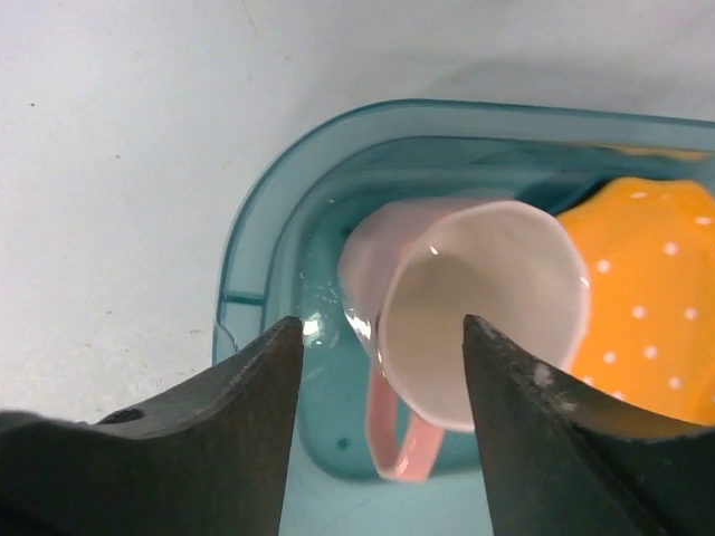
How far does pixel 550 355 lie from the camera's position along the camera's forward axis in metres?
0.177

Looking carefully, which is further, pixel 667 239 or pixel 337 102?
pixel 667 239

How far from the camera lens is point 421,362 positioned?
173mm

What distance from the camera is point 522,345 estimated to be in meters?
0.183

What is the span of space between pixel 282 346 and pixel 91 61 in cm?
18.5

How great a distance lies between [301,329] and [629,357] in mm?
242

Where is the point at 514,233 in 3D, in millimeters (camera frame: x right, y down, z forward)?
(57, -12, 170)

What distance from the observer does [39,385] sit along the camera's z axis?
245 millimetres

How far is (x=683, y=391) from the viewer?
305mm

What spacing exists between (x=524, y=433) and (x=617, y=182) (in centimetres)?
22.3

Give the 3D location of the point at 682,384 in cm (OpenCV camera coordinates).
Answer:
(21.5, 7.7, 30.4)

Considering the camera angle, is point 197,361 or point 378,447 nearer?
point 378,447

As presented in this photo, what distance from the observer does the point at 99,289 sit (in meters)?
0.243

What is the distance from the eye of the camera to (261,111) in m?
0.244

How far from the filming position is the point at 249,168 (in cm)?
24.8

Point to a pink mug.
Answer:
[442,325]

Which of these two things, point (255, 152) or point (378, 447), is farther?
point (255, 152)

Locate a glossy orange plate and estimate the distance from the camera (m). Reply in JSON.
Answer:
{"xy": [667, 303], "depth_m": 0.293}

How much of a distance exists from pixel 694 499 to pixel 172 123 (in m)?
0.245
